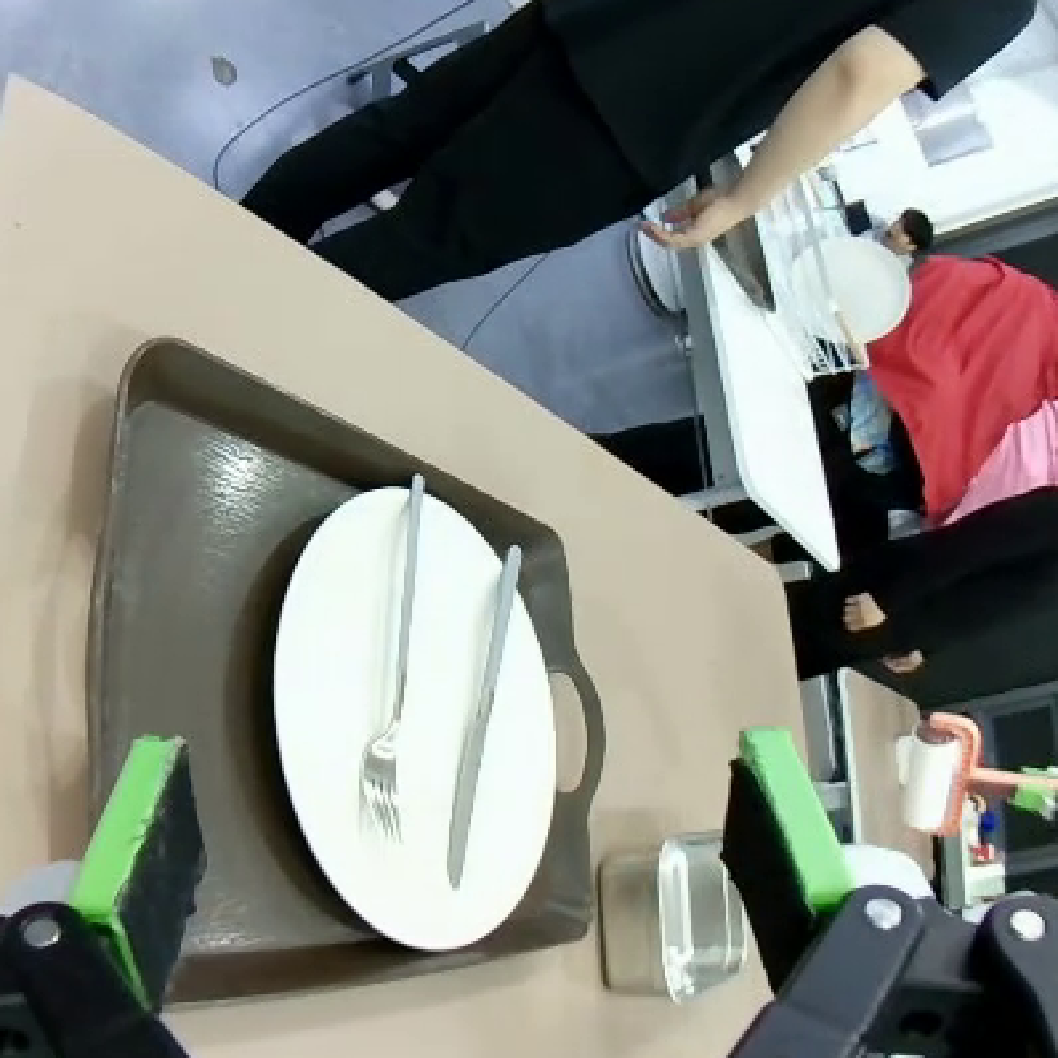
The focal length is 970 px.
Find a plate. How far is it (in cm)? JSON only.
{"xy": [336, 647], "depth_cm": 47.4}
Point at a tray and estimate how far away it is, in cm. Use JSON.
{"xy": [229, 469], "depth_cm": 47.0}
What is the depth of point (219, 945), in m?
0.383
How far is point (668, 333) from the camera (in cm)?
385.8
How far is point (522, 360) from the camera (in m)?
2.662
